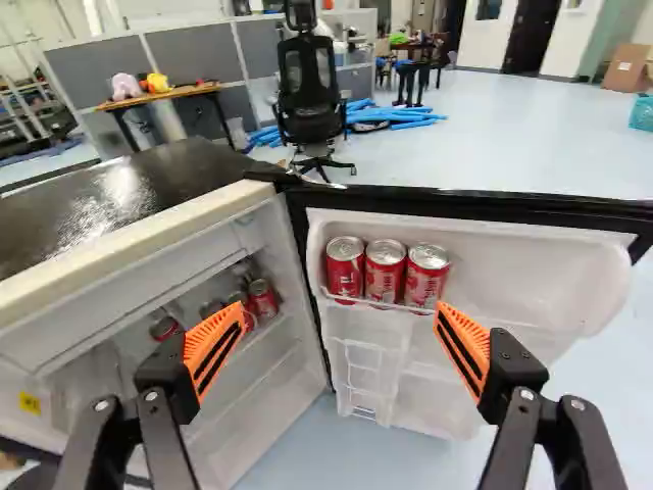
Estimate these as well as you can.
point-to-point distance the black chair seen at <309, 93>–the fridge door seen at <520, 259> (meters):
1.78
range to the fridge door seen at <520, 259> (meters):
0.31
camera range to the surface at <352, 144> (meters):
2.75
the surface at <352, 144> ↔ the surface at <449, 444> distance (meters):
2.73
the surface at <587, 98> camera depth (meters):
3.60
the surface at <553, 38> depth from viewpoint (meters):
4.34
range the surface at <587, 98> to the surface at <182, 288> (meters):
5.75
